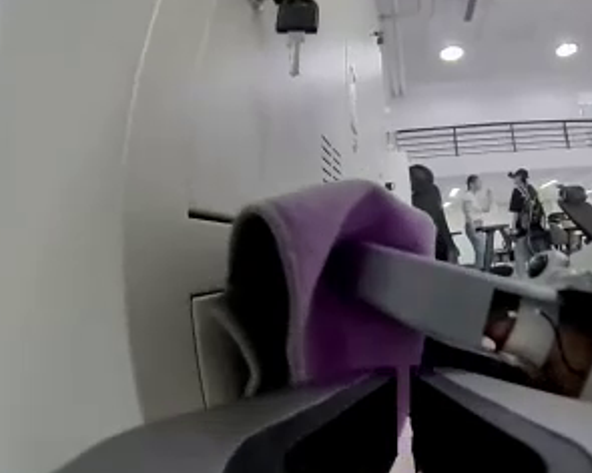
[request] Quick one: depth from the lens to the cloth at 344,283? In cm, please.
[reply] Roughly 14.5 centimeters.
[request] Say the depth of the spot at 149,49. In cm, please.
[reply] Roughly 10.3 centimeters.
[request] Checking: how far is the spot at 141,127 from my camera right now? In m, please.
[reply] Roughly 0.104 meters.
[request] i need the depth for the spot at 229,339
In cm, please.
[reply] Roughly 14.2 centimeters.
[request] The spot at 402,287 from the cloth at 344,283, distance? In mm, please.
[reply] Roughly 30 millimeters.
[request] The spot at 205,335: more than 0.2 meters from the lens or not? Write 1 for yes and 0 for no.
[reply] 0
